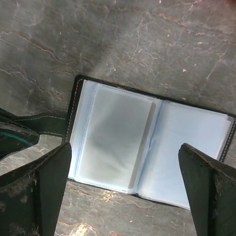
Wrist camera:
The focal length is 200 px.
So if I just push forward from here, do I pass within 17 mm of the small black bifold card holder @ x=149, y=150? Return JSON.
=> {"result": false}
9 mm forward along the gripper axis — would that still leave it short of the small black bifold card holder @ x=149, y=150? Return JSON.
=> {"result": true}
